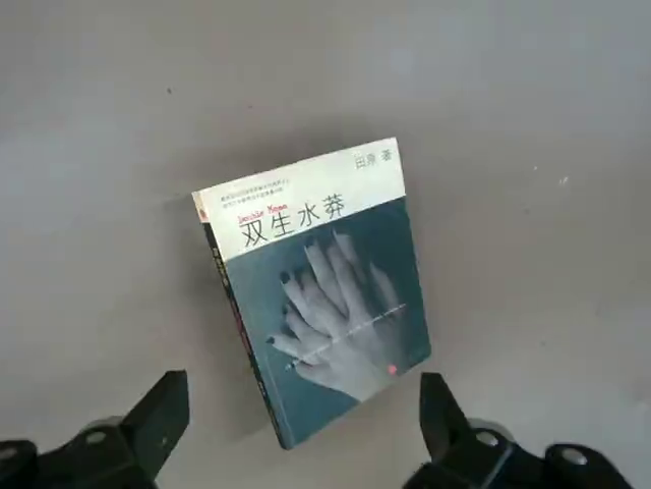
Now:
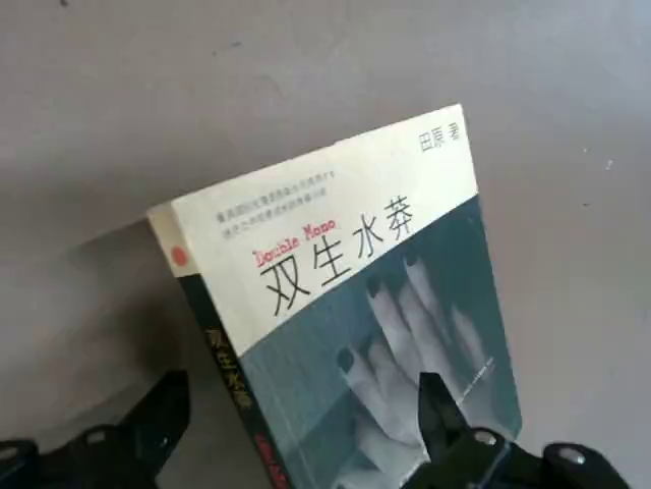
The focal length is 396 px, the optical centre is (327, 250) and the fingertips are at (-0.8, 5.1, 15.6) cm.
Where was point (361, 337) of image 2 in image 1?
[296, 268]
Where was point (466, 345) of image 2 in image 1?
[380, 289]
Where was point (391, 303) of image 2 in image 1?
[320, 253]
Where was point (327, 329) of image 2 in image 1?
[275, 259]
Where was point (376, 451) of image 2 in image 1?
[297, 328]
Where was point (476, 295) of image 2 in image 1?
[395, 259]
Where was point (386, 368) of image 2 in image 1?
[311, 287]
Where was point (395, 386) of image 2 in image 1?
[316, 299]
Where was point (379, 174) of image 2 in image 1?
[321, 181]
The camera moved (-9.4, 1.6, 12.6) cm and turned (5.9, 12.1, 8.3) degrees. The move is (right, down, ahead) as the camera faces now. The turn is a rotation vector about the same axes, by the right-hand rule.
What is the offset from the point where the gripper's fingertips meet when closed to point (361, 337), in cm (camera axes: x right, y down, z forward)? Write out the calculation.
In image 1: (296, 268)
Lens distortion: small
Corrected for the turn = (296, 268) rotated by (-5.9, -12.1, -8.3) degrees = (215, 322)
Parallax in x = 215 - 361 = -146 px
Pixels from centre = 215 - 327 = -112 px
Depth = (focal length * move right - pixels from centre * move ahead) / parallax = (396 * (-9.4) - (-112) * 12.6) / (-146) = (-3722.4 - (-1411.2)) / (-146) = -2311.2 / (-146) = 15.8 cm
Right of the camera = (x - centre x) * depth / focal length = (361 - 327) * 15.8 / 396 = 1.4 cm
Down from the camera = (y - centre y) * depth / focal length = (337 - 250) * 15.8 / 396 = 3.5 cm
Offset = (right, down, depth) - fingertips = (1.4, 3.5, 15.8) - (-0.8, 5.1, 15.6) = (2.2, -1.6, 0.2) cm
Between the fingers? maybe
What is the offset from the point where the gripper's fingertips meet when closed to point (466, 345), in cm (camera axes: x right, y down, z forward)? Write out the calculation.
In image 1: (380, 289)
Lens distortion: small
Corrected for the turn = (380, 289) rotated by (-5.9, -12.1, -8.3) degrees = (304, 328)
Parallax in x = 304 - 466 = -162 px
Pixels from centre = 304 - 327 = -23 px
Depth = (focal length * move right - pixels from centre * move ahead) / parallax = (396 * (-9.4) - (-23) * 12.6) / (-162) = (-3722.4 - (-289.8)) / (-162) = -3432.6 / (-162) = 21.2 cm
Right of the camera = (x - centre x) * depth / focal length = (466 - 327) * 21.2 / 396 = 7.4 cm
Down from the camera = (y - centre y) * depth / focal length = (345 - 250) * 21.2 / 396 = 5.1 cm
Offset = (right, down, depth) - fingertips = (7.4, 5.1, 21.2) - (-0.8, 5.1, 15.6) = (8.2, 0.0, 5.6) cm
Between the fingers? no
